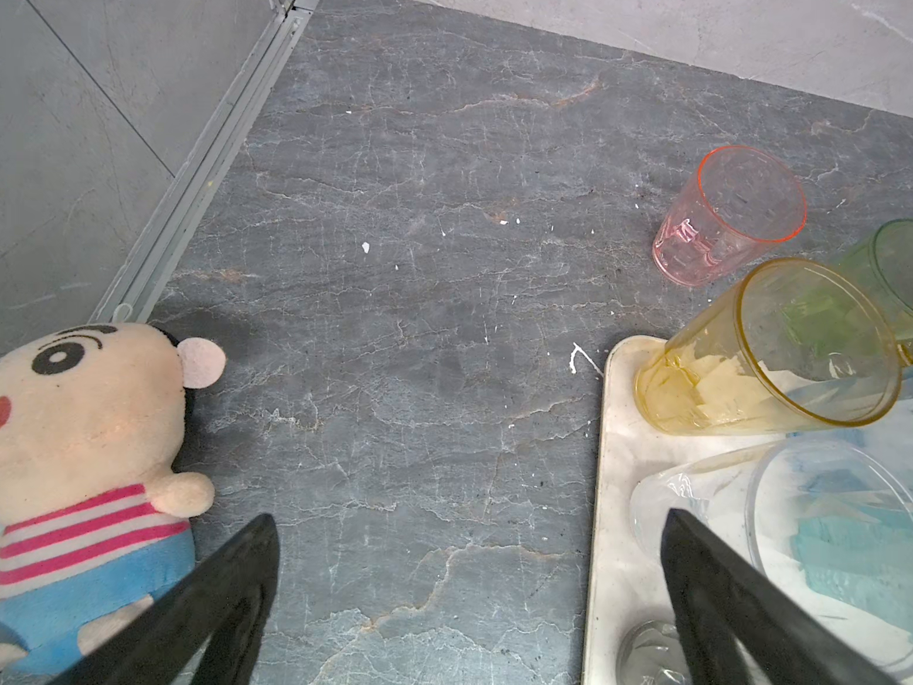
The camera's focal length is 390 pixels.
(1) Looking down the gripper's axis, how far ahead of the tips is the plush toy in centimetres?
Solution: 9.1
(2) quick check: the plush toy left or right of the tool tip
Solution: left
